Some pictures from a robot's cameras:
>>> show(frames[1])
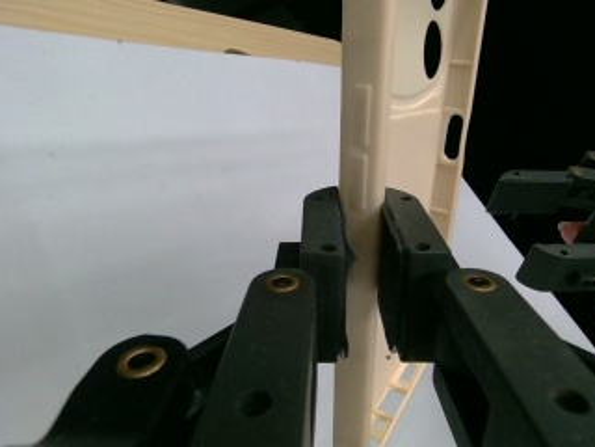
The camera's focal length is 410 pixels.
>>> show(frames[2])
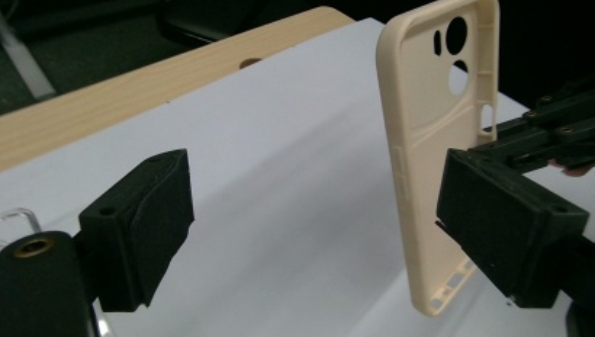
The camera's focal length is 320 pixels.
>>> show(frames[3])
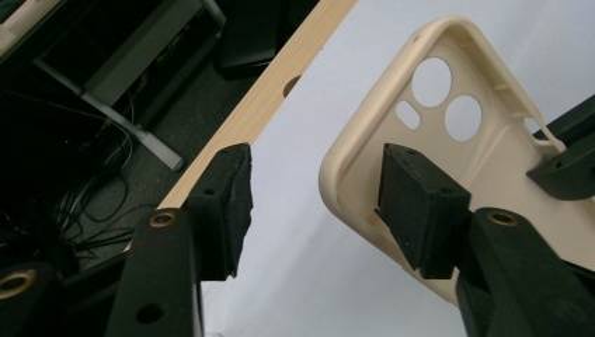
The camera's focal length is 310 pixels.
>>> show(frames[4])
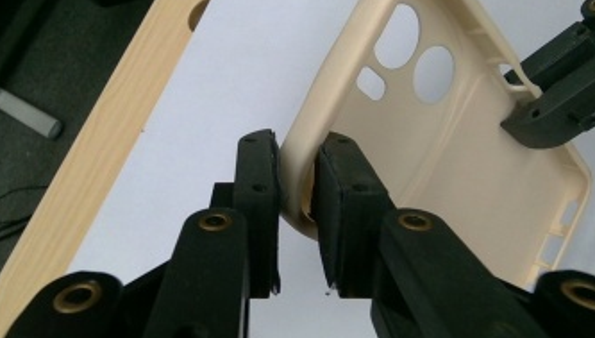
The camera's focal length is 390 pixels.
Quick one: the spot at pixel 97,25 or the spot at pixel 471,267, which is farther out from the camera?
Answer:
the spot at pixel 97,25
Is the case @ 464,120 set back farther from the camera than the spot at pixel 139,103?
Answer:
nope
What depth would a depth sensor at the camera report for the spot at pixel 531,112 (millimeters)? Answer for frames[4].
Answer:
154 mm
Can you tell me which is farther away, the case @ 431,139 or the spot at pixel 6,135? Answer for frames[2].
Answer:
the spot at pixel 6,135
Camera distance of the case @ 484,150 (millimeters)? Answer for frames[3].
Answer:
128 mm
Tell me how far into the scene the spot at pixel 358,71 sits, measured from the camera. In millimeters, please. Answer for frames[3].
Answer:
382 mm
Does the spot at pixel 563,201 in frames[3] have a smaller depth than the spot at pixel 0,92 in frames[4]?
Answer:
yep
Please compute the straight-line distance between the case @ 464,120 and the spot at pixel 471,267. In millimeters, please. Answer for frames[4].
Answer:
115 mm
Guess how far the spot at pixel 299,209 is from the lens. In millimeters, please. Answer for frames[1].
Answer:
339 mm
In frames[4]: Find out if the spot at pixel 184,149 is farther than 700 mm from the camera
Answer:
nope
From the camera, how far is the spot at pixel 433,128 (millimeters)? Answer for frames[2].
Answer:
163 mm
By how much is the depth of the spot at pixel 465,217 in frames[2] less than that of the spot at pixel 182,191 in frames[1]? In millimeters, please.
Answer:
201 mm
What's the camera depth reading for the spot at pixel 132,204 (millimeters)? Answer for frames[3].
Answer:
1406 mm
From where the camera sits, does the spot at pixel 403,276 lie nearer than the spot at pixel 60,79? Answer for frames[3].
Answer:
yep
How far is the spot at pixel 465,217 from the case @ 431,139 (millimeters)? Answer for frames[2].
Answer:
86 mm
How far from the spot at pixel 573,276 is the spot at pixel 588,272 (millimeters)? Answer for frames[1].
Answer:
6 mm
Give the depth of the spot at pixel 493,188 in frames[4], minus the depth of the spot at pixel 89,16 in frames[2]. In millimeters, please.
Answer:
-1291 mm
